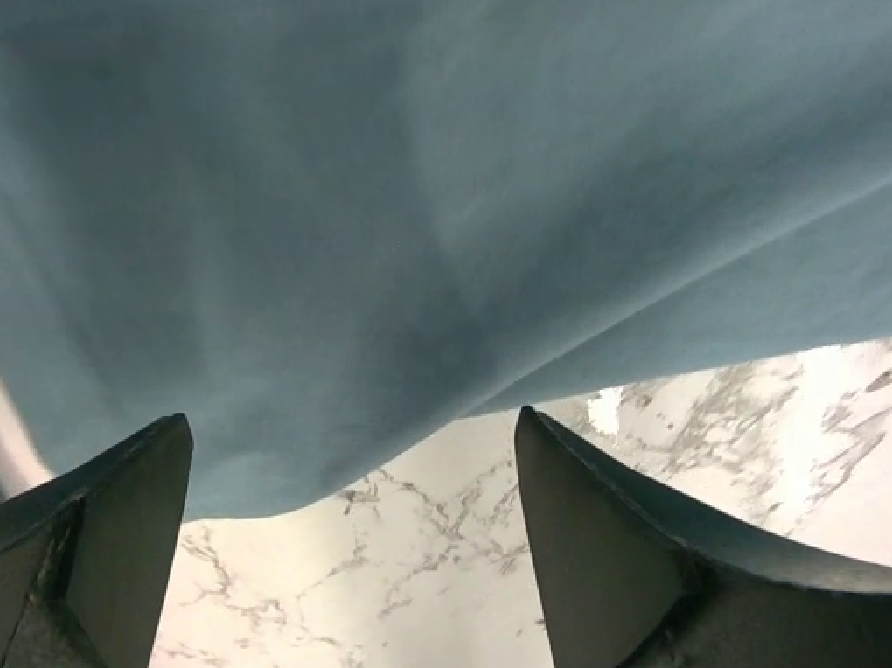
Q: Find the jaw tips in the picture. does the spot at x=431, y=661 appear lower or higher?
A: lower
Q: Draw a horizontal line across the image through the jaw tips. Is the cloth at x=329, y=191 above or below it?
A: above
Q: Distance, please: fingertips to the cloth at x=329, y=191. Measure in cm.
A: 5.6 cm
